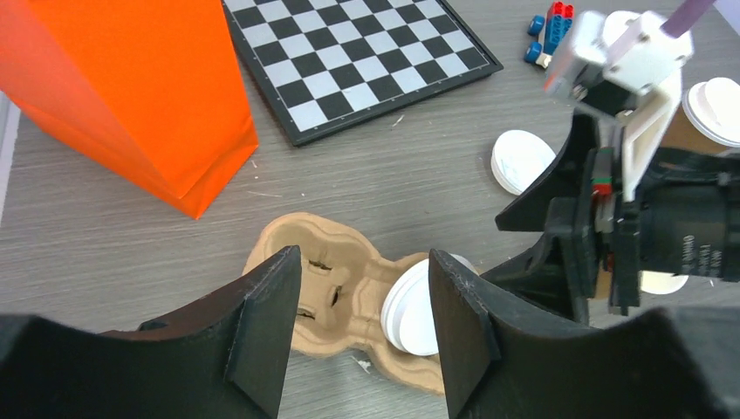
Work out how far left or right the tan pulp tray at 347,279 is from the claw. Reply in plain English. 1.7 cm left, more or less.
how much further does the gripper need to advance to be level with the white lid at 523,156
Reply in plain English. 27.5 cm.
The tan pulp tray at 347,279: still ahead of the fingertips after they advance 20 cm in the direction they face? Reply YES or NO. NO
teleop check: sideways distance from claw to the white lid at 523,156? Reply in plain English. Roughly 19.6 cm right.
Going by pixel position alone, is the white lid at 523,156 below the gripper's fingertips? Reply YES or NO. NO.
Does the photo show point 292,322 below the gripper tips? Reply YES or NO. YES.
